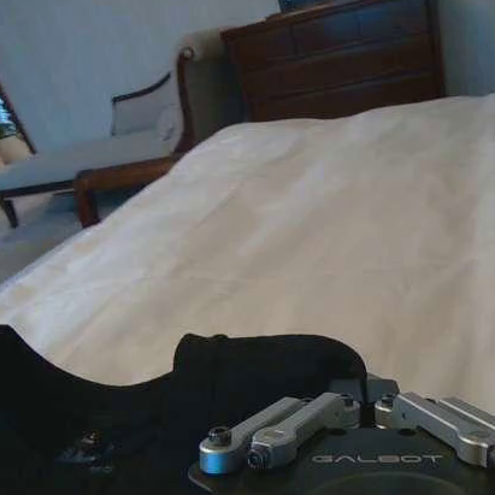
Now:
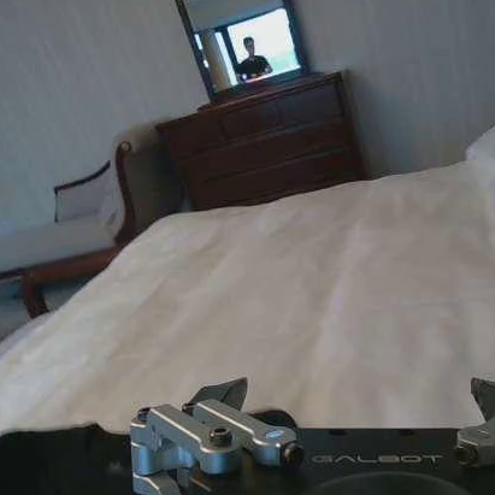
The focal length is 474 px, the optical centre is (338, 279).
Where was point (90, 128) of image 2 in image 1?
[151, 34]
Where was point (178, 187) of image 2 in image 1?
[239, 106]
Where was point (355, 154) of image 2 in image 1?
[438, 79]
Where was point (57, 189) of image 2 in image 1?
[115, 100]
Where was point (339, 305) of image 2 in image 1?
[492, 231]
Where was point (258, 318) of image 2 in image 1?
[371, 240]
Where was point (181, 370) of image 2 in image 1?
[270, 299]
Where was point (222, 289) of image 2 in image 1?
[314, 202]
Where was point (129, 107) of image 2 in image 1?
[192, 13]
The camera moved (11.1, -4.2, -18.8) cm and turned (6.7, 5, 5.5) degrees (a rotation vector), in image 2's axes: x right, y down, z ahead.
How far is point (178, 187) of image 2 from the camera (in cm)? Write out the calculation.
Match in image 1: (239, 106)
Lens distortion: small
Corrected for the turn = (239, 106) rotated by (-6.7, -5, -5.5) degrees = (186, 175)
Parallax in y = 175 - 187 = -12 px
Pixels from centre = 175 - 279 = -104 px
Depth = (focal length * move down - pixels from centre * move ahead) / parallax = (474 * (-4.2) - (-104) * (-18.8)) / (-12) = (-1990.8 - 1955.2) / (-12) = -3946 / (-12) = 328.8 cm
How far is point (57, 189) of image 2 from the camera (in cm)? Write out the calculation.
Match in image 1: (115, 100)
Lens distortion: small
Corrected for the turn = (115, 100) rotated by (-6.7, -5, -5.5) degrees = (57, 178)
Parallax in y = 178 - 189 = -11 px
Pixels from centre = 178 - 279 = -101 px
Depth = (focal length * move down - pixels from centre * move ahead) / parallax = (474 * (-4.2) - (-101) * (-18.8)) / (-11) = (-1990.8 - 1898.8) / (-11) = -3889.6 / (-11) = 353.6 cm
